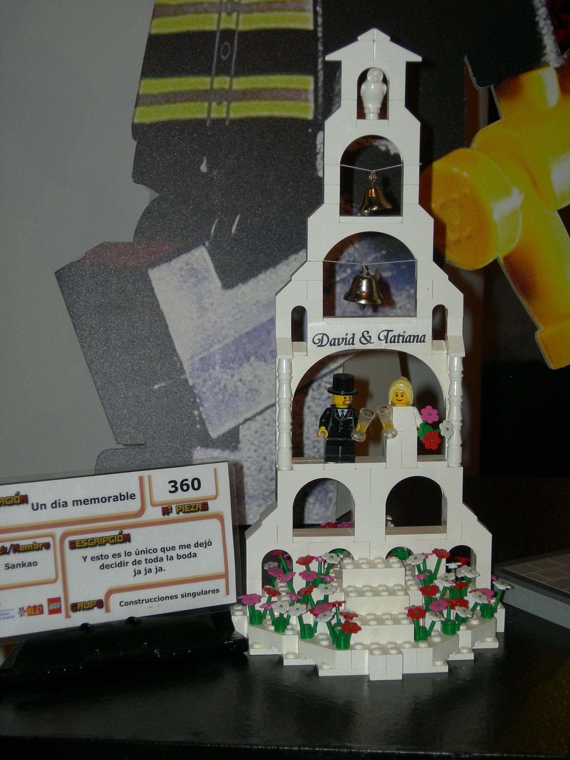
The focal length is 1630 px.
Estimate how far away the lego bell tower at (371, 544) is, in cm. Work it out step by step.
Opposite edges: (330, 52), (375, 680)
Physical span ≈ 32.1 cm
Span in pixels = √((375 − 330)² + (680 − 52)²) = 630 px
Depth = focal length × physical span ÷ span in pixels = 1630 × 32.1 ÷ 630 = 83.1 cm
